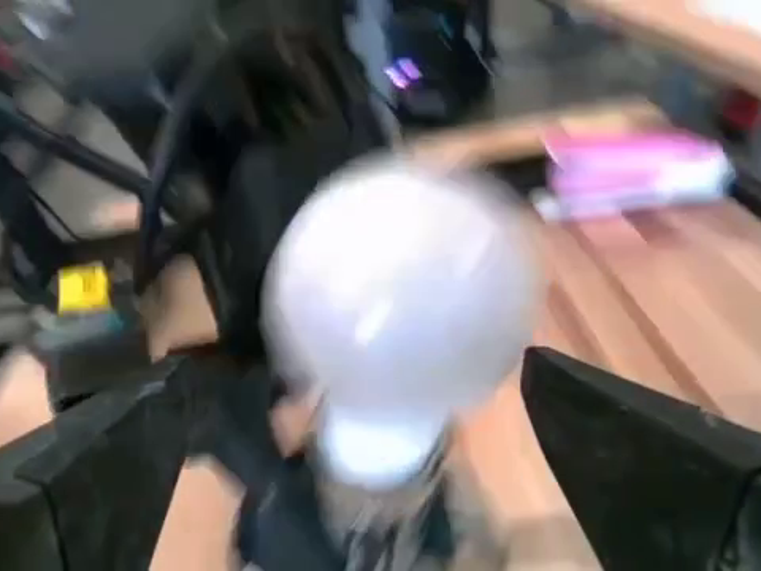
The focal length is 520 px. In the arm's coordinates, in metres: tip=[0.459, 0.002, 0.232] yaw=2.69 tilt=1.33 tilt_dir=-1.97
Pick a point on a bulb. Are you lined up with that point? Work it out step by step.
Bulb: pixel (400, 279)
Going straight down, the gripper lands: below the picture
Error right in the picture ≈ 0.009 m
Error up in the picture ≈ 0.006 m
Picture right, in the arm's axes = (cos(yaw), sin(yaw)) = (cos(2.69), sin(2.69)) = (-0.900, 0.436)
Picture up, in the arm's axes = (-sin(yaw), cos(yaw)) = (-0.436, -0.900)
Move = error right × picture right + error up × picture up = 0.009 × (-0.900, 0.436) + 0.006 × (-0.436, -0.900) = (-0.011, -0.001) m
Goal = tip + move = (0.459, 0.002) + (-0.011, -0.001) = (0.448, 0.001) m
Length of the move = √((-0.011)² + (-0.001)²) = 0.011 m
Lined up (within 0.02 m)? 0.011 < 0.02, so yes
